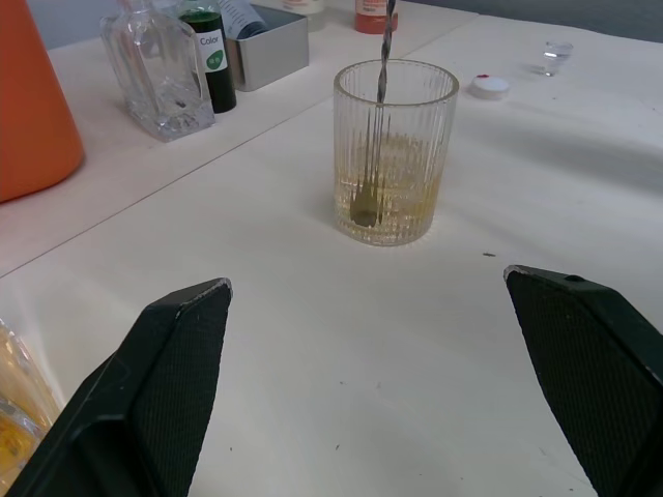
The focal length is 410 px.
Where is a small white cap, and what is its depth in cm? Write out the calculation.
Pixel: (487, 87)
Edge pixels: (470, 85), (509, 89)
Apparent span = sqrt((509 - 470)^2 + (89 - 85)^2) = 39 px
Real span ≈ 3.9 cm
Depth = focal length * real span / apparent span = 410 * 3.9 / 39 = 41.0 cm
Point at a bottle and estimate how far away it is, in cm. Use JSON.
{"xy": [150, 47], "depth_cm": 32.2}
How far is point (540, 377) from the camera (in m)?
0.087
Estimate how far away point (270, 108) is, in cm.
42.0
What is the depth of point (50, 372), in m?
0.206
